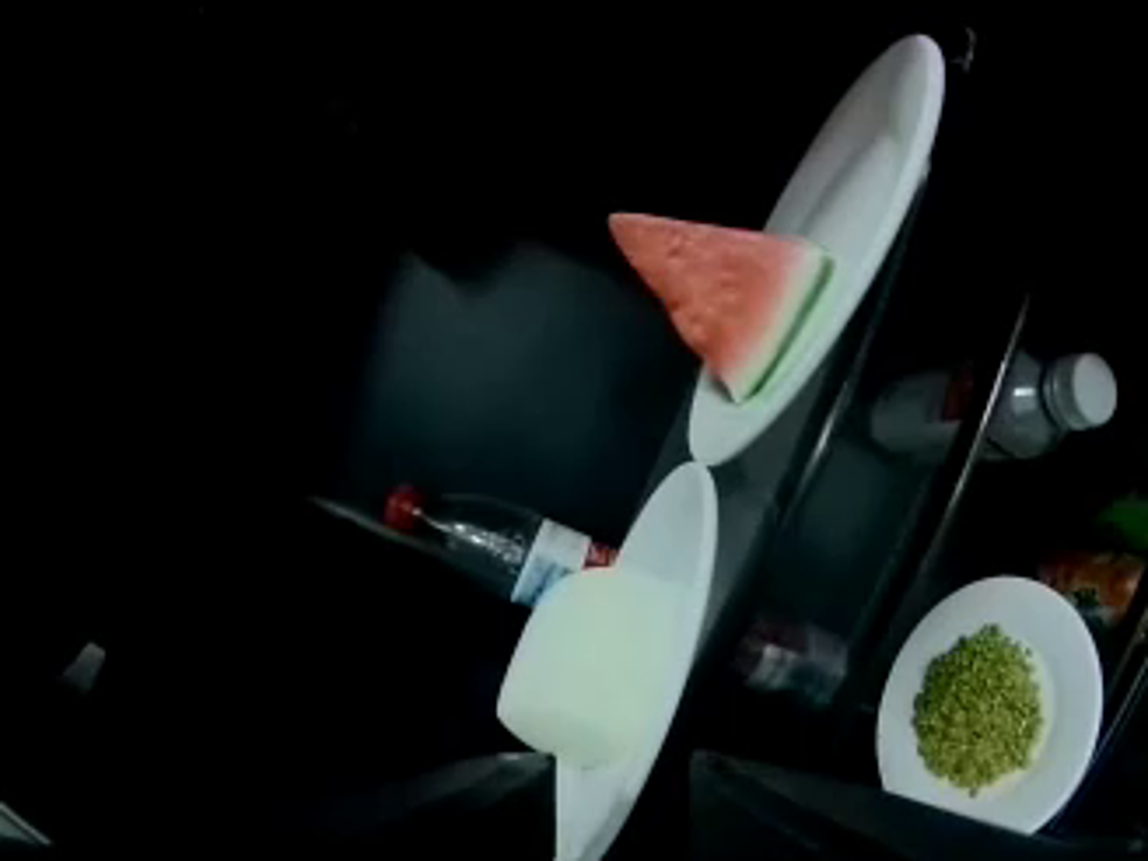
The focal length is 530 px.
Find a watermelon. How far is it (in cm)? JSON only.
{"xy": [726, 295], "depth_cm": 15.7}
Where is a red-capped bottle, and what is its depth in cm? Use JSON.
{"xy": [484, 533], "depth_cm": 35.3}
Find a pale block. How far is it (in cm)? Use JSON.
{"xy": [603, 663], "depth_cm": 15.5}
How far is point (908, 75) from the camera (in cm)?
11.1
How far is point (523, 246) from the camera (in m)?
0.364
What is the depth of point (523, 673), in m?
0.168
